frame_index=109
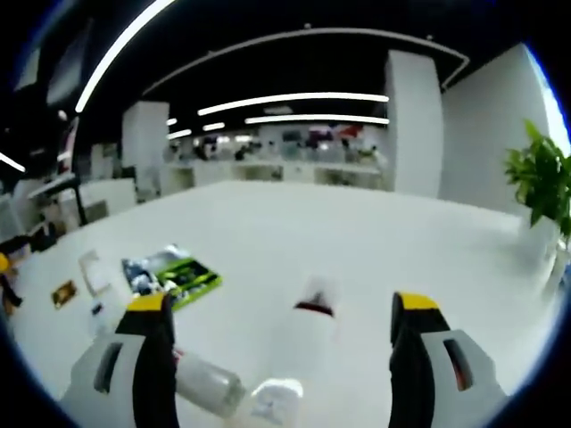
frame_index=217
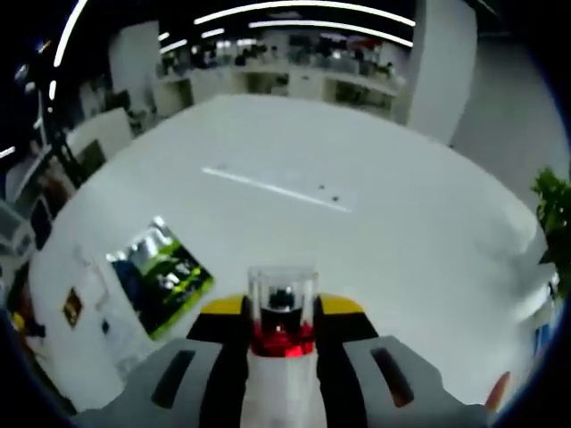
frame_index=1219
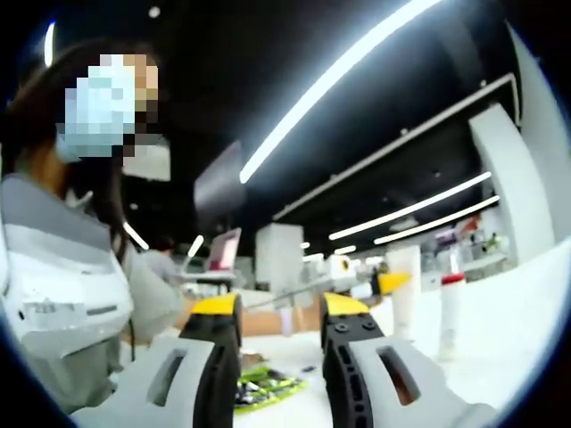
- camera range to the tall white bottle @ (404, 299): 23.0 centimeters
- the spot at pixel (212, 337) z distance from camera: 6.2 centimeters
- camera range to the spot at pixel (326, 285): 32.4 centimeters
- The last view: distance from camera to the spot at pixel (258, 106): 209.5 centimeters
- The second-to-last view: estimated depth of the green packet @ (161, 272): 20.4 centimeters
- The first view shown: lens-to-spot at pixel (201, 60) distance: 222.7 centimeters
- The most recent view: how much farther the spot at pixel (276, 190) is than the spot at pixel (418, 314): 360.1 centimeters
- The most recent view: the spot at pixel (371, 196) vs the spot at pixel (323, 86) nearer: The spot at pixel (323, 86)
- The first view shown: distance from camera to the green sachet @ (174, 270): 23.9 centimeters
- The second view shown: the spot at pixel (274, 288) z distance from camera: 9.1 centimeters
